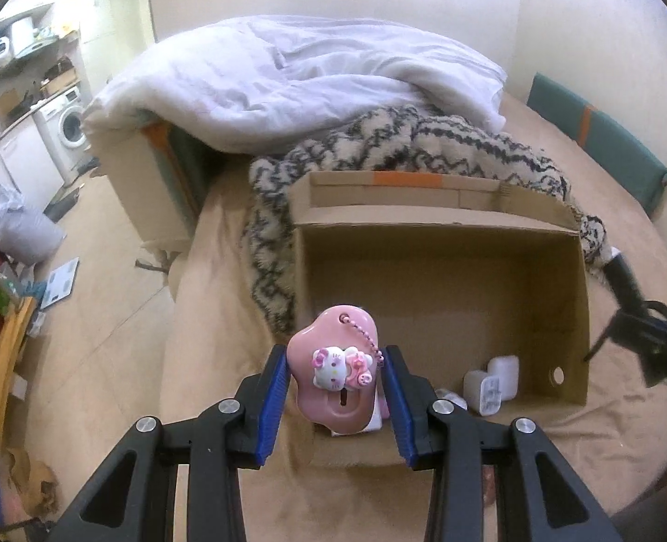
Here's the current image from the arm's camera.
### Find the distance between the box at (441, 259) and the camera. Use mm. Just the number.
318

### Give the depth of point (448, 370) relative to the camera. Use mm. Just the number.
292

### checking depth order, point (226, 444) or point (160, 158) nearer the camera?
point (226, 444)

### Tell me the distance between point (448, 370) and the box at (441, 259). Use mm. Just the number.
129

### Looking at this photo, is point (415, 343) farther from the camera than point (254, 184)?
no

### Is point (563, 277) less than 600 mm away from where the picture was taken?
yes

